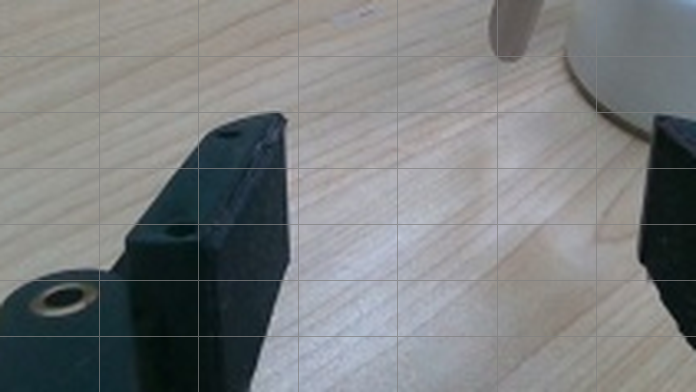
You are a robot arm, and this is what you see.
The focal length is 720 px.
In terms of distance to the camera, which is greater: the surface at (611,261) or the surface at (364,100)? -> the surface at (364,100)
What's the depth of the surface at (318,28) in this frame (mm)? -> 225 mm
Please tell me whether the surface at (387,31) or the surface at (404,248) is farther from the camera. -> the surface at (387,31)
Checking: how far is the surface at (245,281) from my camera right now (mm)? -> 81 mm
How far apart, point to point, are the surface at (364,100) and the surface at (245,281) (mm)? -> 128 mm
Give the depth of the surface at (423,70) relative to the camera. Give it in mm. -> 213 mm
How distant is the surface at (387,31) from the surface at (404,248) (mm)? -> 88 mm
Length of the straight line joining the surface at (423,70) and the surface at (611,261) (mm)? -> 81 mm
